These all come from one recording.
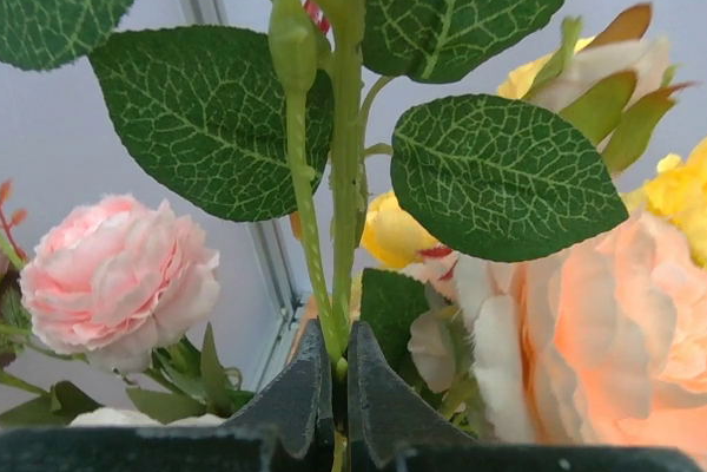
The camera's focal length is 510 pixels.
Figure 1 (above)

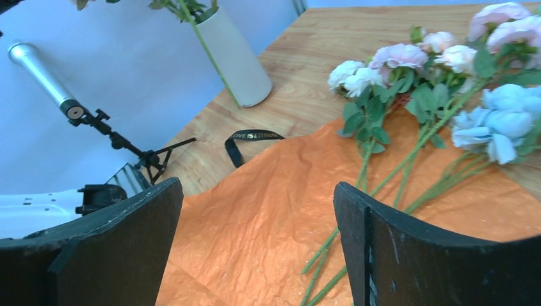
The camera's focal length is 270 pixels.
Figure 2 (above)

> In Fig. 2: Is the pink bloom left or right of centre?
right
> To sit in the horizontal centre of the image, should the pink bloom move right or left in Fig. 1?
right
